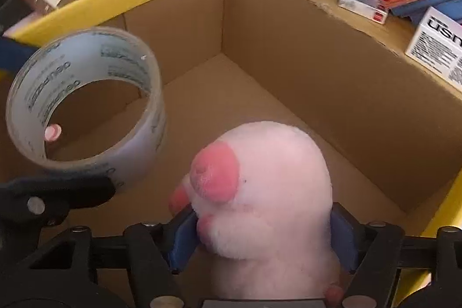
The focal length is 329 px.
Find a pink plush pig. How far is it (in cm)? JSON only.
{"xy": [268, 189], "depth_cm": 11.3}
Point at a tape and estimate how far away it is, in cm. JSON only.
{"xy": [88, 102], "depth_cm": 22.4}
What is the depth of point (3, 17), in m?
0.311
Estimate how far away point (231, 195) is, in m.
0.110
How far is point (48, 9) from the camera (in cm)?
27.8
